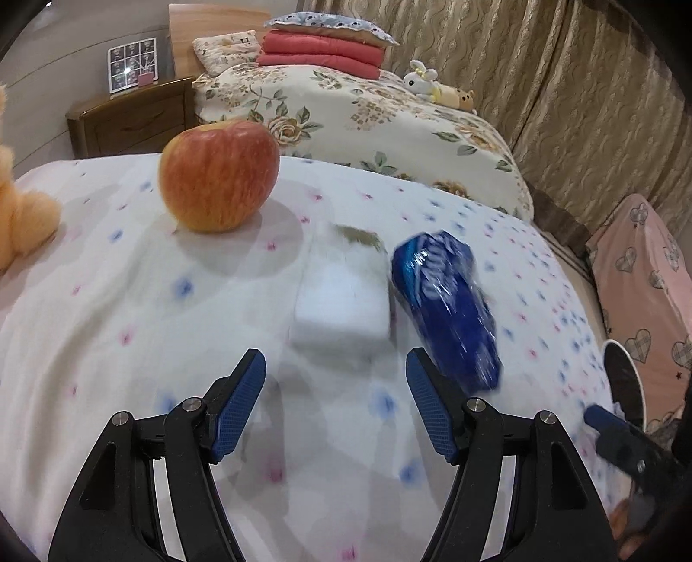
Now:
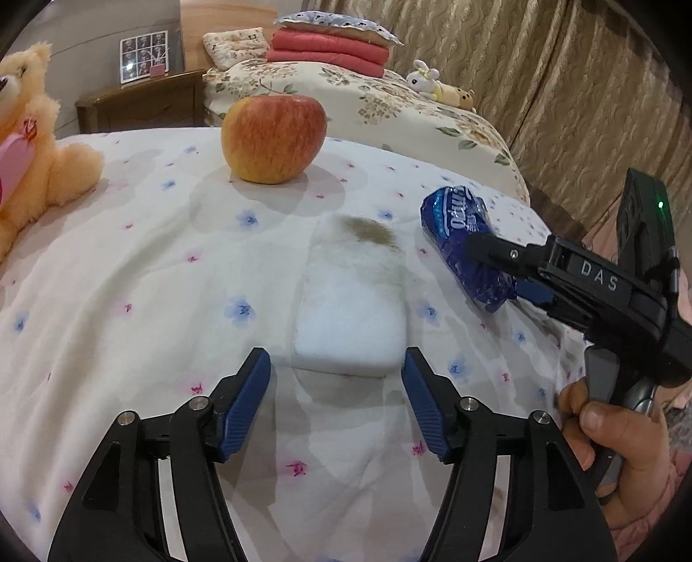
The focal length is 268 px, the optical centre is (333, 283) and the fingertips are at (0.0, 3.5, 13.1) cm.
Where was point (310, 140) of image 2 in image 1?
[250, 183]
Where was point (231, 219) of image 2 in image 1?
[166, 289]
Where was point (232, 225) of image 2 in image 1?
[165, 298]
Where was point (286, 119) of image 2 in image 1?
[217, 163]
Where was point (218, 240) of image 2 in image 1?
[150, 316]
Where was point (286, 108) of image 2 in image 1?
[217, 149]
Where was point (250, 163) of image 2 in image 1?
[186, 215]
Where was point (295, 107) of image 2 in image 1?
[228, 146]
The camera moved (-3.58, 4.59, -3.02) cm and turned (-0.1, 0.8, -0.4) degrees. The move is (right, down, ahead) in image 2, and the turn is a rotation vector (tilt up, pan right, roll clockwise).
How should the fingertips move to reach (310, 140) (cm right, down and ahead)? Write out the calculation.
In image 1: (250, 183)
Lens distortion: significant, but it mostly cancels in the depth
With the camera's turn undone = (250, 183) rotated by (0.1, -0.8, 0.4) degrees = (247, 181)
Parallax in x = 247 − 310 = -63 px
Pixels from centre = 247 − 333 = -86 px
Depth = (focal length × move right − pixels from centre × move ahead) ÷ parallax = (268 × (-3.58) − (-86) × (-3.02)) ÷ (-63) = (-959.44 − 259.72) ÷ (-63) = -1219.16 ÷ (-63) = 19.4 cm
Right of the camera ≈ -1.8 cm
Down from the camera ≈ -11.6 cm
From the fingertips = (right, down, depth) − fingertips = (-1.8, -11.6, 19.4) − (0.0, 3.5, 13.1) = (-1.8, -15.1, 6.3) cm
Between the fingers? no
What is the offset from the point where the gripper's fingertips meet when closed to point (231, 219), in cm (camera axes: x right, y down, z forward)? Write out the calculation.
In image 1: (166, 289)
Lens distortion: too large to triangulate
Estimated depth ≈ 17.4 cm
Right of the camera ≈ -7.1 cm
Down from the camera ≈ -4.5 cm
From the fingertips = (right, down, depth) − fingertips = (-7.1, -4.5, 17.4) − (0.0, 3.5, 13.1) = (-7.1, -8.0, 4.3) cm
Between the fingers? no
